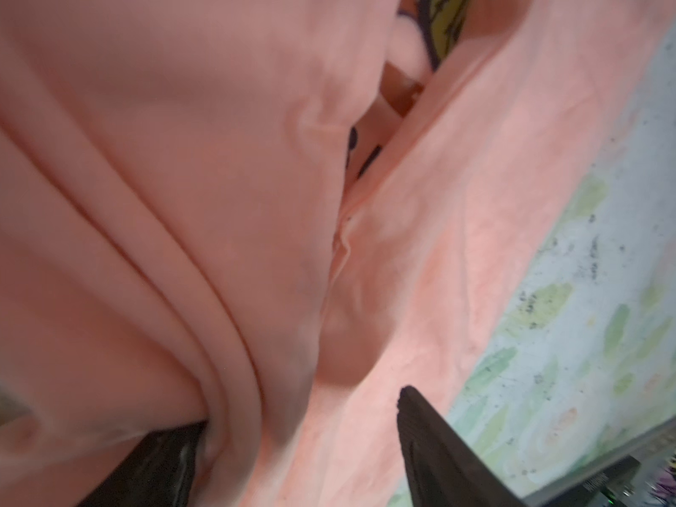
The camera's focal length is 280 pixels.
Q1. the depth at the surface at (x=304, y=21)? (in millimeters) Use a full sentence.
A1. In this image, the depth of the surface at (x=304, y=21) is roughly 62 mm.

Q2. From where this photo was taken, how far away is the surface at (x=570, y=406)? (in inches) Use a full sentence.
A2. The estimated depth of the surface at (x=570, y=406) from the camera is 9.2 in.

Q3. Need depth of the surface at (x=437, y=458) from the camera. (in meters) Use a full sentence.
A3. From where the picture was taken, the surface at (x=437, y=458) is about 0.075 m away.

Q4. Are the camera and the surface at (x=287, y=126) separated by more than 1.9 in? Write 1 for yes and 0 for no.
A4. 1

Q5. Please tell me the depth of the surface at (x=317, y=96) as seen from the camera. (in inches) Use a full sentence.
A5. The distance between the lens and the surface at (x=317, y=96) is 2.7 in.

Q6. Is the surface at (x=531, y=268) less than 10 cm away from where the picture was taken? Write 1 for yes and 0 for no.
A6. 0

